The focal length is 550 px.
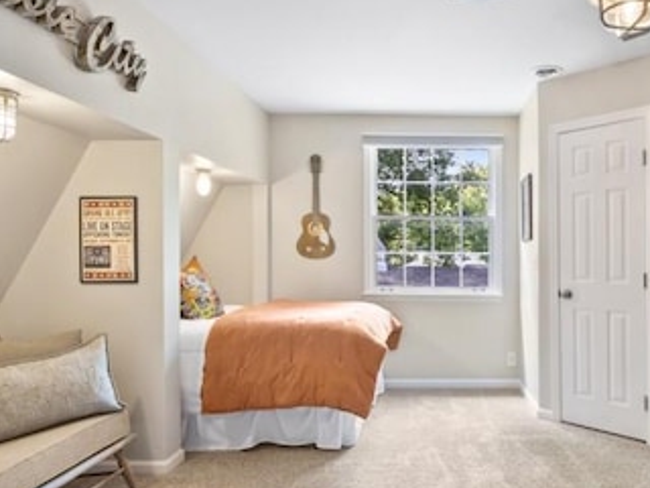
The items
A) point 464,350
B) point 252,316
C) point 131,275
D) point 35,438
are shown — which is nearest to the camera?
point 35,438

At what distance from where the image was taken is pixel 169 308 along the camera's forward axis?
320 centimetres

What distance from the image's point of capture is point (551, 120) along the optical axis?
11.8 feet

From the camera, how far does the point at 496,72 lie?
352 cm

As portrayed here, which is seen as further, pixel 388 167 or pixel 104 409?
pixel 388 167

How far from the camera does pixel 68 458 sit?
2441mm

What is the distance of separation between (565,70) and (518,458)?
2454mm

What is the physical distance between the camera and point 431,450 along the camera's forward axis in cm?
320

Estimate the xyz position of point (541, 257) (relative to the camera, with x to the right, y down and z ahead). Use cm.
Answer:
(155, 9, 368)

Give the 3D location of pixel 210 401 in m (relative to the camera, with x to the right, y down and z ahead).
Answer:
(-0.62, 0.93, 3.38)

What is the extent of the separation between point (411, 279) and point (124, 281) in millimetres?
2488

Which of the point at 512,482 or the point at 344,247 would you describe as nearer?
the point at 512,482

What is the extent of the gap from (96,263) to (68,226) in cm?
24

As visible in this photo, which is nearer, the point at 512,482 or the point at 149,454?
the point at 512,482

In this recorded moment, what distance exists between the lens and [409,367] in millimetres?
4765

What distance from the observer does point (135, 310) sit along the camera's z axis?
3130mm

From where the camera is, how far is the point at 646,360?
3000mm

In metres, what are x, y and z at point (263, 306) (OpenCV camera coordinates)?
(-0.42, 0.48, 4.36)

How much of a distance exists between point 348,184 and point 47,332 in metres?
2.57

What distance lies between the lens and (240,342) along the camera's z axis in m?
3.41

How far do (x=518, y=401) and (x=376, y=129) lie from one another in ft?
8.58

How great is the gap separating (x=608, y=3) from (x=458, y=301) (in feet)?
11.1

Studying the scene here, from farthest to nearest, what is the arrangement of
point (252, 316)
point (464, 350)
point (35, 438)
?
point (464, 350) > point (252, 316) > point (35, 438)
